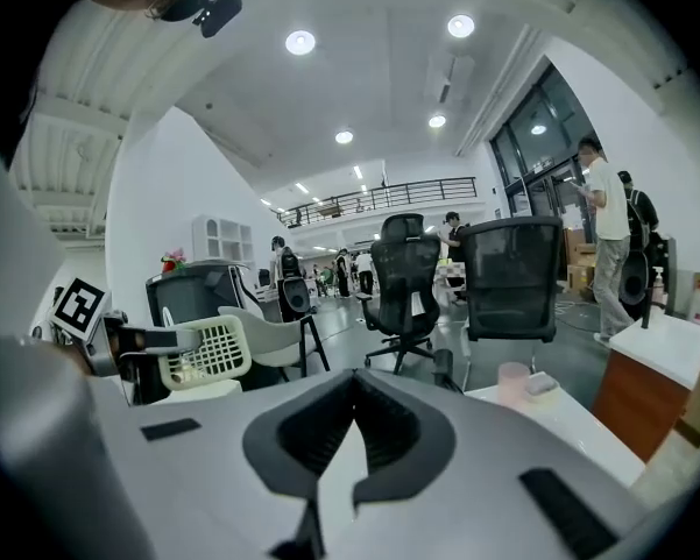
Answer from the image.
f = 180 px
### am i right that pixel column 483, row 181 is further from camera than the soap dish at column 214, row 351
yep

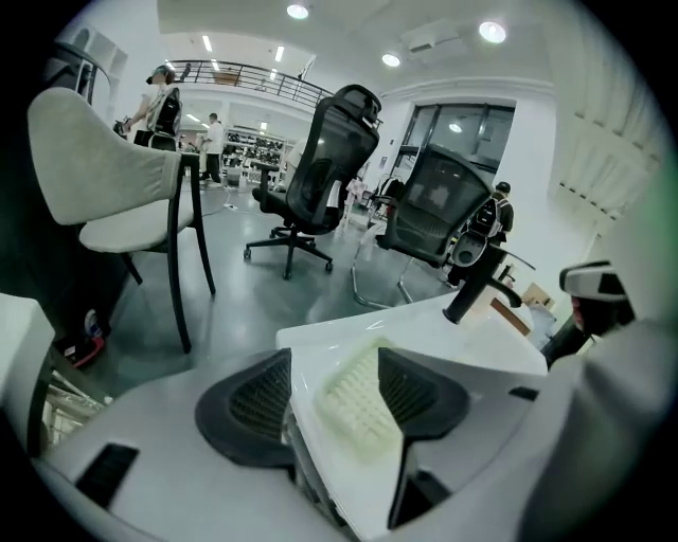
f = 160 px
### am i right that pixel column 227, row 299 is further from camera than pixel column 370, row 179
nope

